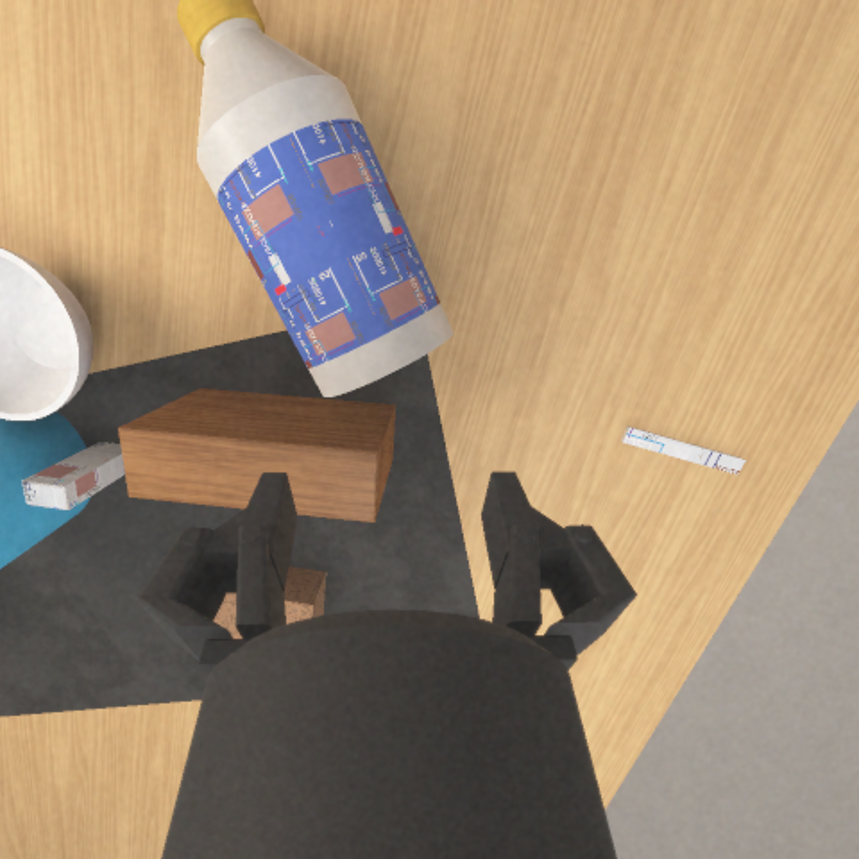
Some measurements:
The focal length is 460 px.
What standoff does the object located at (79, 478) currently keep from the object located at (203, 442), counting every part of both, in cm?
About 4.6 cm
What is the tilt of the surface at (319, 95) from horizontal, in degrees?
About 48 deg
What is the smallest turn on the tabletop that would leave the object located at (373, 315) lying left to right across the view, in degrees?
About 65 deg
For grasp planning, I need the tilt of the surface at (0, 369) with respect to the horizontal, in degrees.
About 55 deg
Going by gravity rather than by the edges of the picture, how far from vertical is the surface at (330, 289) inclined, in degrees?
About 89 deg
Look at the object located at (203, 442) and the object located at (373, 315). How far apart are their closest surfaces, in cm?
About 1.3 cm
